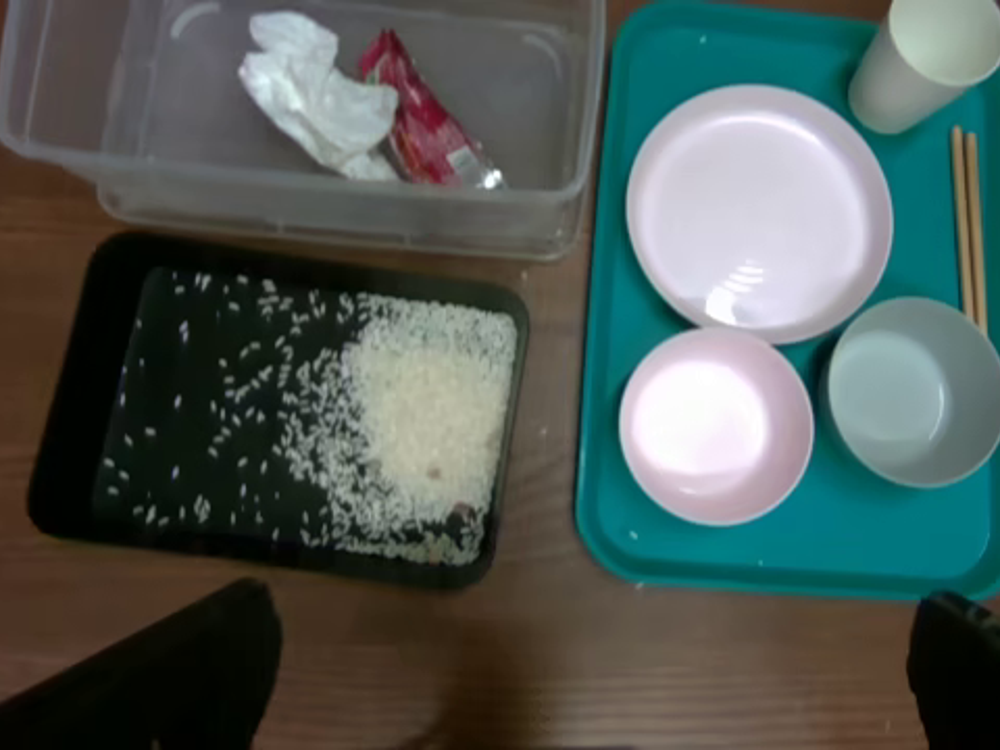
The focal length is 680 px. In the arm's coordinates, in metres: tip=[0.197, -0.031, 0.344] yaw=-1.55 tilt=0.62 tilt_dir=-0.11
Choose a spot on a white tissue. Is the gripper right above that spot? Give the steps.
White tissue: pixel (334, 113)
Going straight down, the gripper lands at: (542, 513)
Gap right in the image ~ -0.140 m
Gap up in the image ~ 0.250 m
Image right, in the arm's axes = (cos(yaw), sin(yaw)) = (cos(-1.55), sin(-1.55)) = (0.021, -1.000)
Image up, in the arm's axes = (-sin(yaw), cos(yaw)) = (1.000, 0.021)
Move = gap right * image right + gap up * image up = -0.140 * (0.021, -1.000) + 0.250 * (1.000, 0.021) = (0.247, 0.145) m
New position = tip + move = (0.197, -0.031) + (0.247, 0.145) = (0.444, 0.114) m
Distance to move = sqrt(0.247**2 + 0.145**2) = 0.286 m
Lined up (within 0.02 m)? 0.286 >= 0.02, so no
